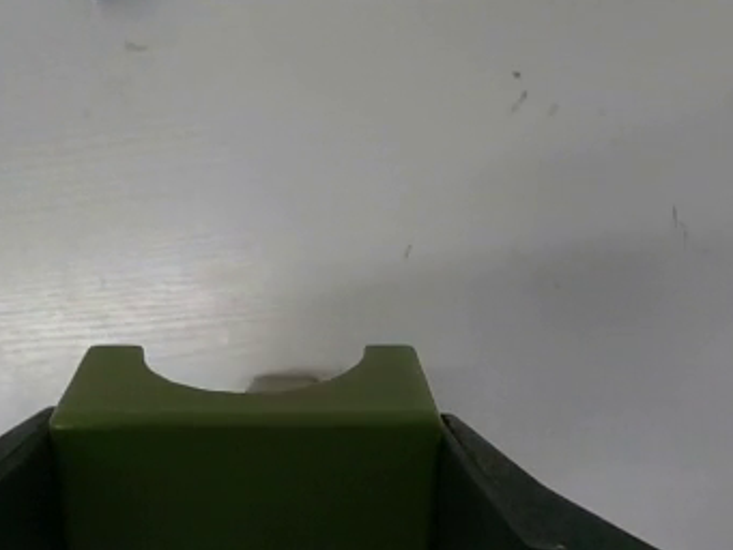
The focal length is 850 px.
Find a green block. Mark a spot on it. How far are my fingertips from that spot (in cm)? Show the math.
Where the fingertips would meet: at (248, 433), depth ≈ 14.9 cm
Green block: at (308, 480), depth ≈ 13.0 cm
Forward = object depth - fingertip depth = 13.0 - 14.9 = -1.9 cm
Right of the fingertips ≈ 1.0 cm
Down from the fingertips ≈ 0.5 cm
Total distance = √(forward² + right² + down²) = √((-1.9)² + 1.0² + 0.5²) = 2.2 cm
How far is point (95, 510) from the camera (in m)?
0.13
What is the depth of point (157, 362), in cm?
38.5
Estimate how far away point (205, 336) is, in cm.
38.2
